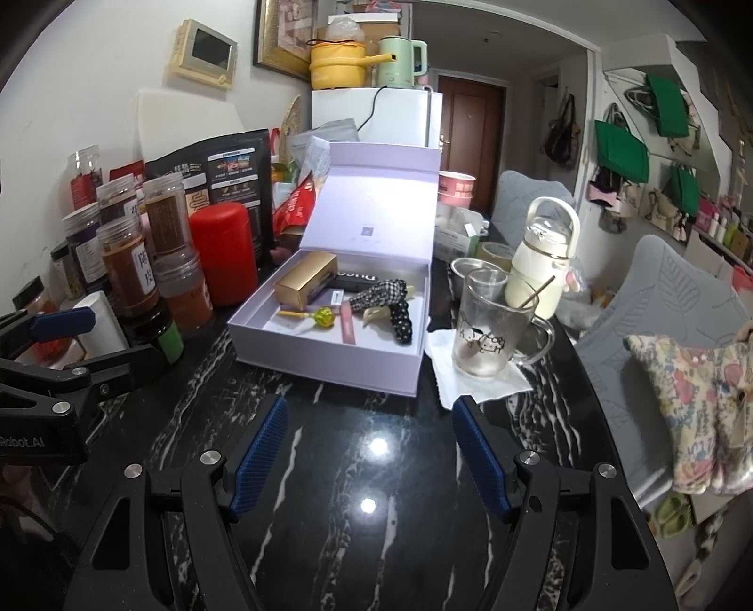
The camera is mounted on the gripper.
With the camera unmoved, the horizontal direction the white bottle @ (541, 273) must move in to be centred is left.
Horizontal move in the image needed to bring the white bottle @ (541, 273) to the gold carton @ (306, 283): left.
Moving the black-and-white hair clip @ (391, 306) over to the white bottle @ (541, 273) requires a horizontal shift in the frame to the right.
The white bottle @ (541, 273) is placed, relative to the yellow-green lollipop @ (324, 317), to the right in this shot.
In the camera's frame, moving the open lilac box @ (330, 357) to where the black-and-white hair clip @ (391, 306) is takes 7 centimetres right, 6 centimetres up and 9 centimetres forward.
